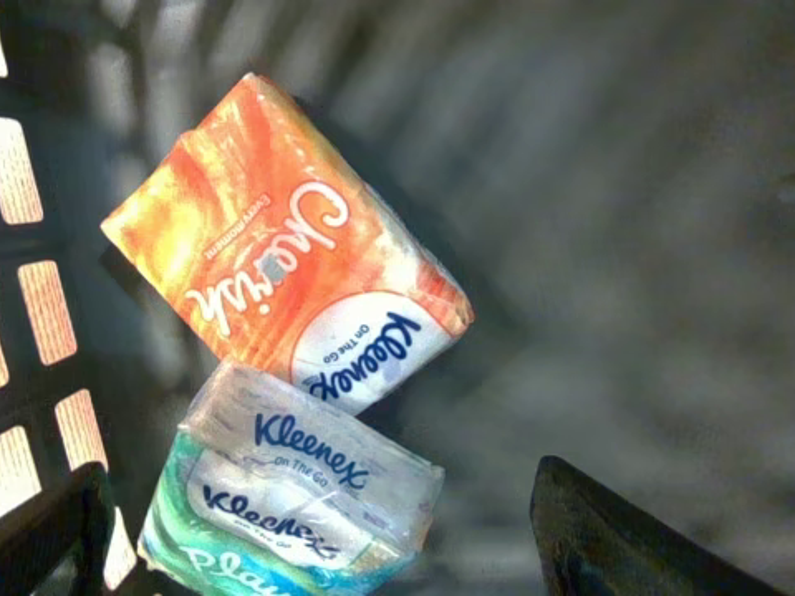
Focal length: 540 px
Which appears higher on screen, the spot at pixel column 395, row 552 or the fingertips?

the fingertips

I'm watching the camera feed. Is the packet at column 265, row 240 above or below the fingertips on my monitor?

above

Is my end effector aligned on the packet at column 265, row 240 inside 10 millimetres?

no

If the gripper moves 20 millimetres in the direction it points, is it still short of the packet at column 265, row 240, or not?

yes

